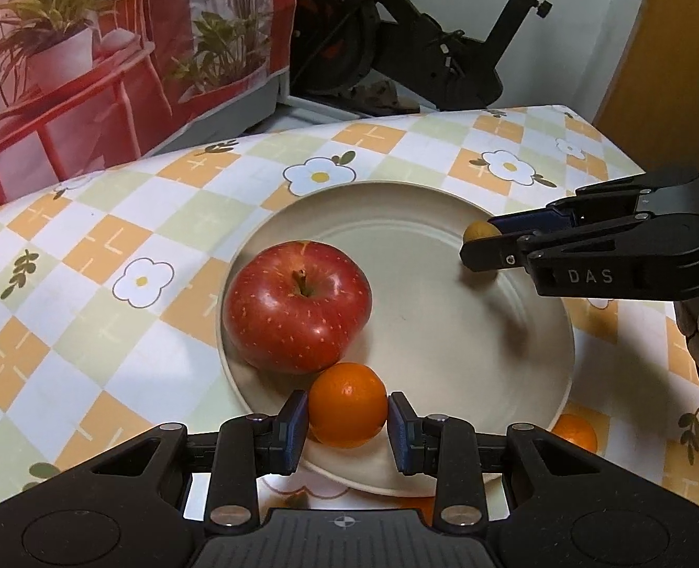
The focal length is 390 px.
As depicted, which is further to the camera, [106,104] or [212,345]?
[106,104]

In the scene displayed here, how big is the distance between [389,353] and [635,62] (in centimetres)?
77.6

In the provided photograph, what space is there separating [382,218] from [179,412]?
17.7 cm

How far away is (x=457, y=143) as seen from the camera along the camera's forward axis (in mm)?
362

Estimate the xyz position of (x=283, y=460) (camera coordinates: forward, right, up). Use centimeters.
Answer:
(10.1, -1.9, -5.0)

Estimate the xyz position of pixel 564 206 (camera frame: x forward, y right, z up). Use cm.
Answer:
(21.0, 13.0, 4.9)

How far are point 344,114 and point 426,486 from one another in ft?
4.105

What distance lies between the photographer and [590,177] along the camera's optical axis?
14.14 inches

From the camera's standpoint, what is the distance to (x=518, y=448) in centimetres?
8.1

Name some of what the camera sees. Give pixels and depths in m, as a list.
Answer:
- small yellow-brown fruit (477, 230): 0.230 m
- exercise bike (406, 59): 1.059 m
- red apple (297, 306): 0.161 m
- cream plate (458, 331): 0.224 m

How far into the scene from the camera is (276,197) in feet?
0.949

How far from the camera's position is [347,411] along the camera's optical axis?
14.4 cm

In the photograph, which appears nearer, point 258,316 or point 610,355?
point 258,316

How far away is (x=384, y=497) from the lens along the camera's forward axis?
166mm

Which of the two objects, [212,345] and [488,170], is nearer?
[212,345]

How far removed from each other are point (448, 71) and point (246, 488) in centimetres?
115.5

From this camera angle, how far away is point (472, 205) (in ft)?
0.846

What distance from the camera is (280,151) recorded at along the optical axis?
33.0 centimetres
